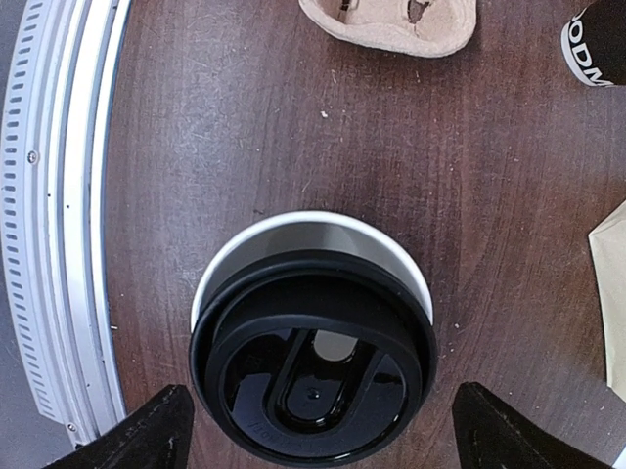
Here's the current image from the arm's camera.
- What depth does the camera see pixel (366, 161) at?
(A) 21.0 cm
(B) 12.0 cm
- A
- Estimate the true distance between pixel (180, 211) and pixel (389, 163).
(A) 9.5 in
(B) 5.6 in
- B
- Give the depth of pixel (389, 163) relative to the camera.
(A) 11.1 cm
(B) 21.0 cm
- B
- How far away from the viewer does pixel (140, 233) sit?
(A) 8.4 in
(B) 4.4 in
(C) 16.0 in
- A
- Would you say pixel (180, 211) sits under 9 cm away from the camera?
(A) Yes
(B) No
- B
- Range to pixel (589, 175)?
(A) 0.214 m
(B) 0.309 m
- A
